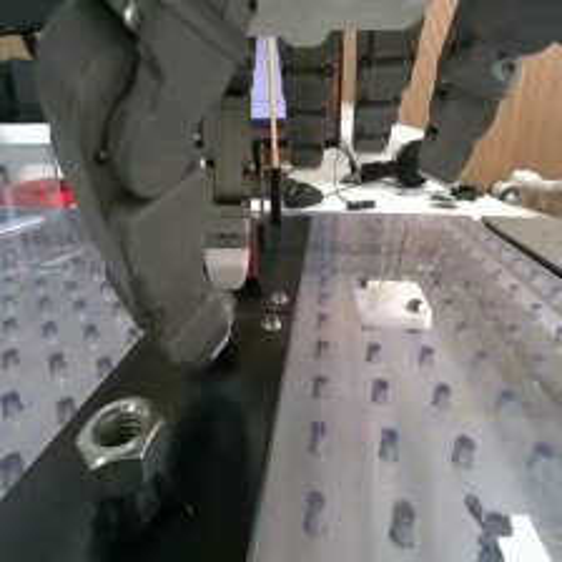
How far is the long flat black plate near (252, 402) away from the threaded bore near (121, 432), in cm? 4.5
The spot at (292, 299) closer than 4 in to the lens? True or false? False
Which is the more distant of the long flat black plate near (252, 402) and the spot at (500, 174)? spot at (500, 174)
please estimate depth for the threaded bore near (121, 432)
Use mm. 91
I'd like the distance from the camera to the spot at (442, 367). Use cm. 15.0
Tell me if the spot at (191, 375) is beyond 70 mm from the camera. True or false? True
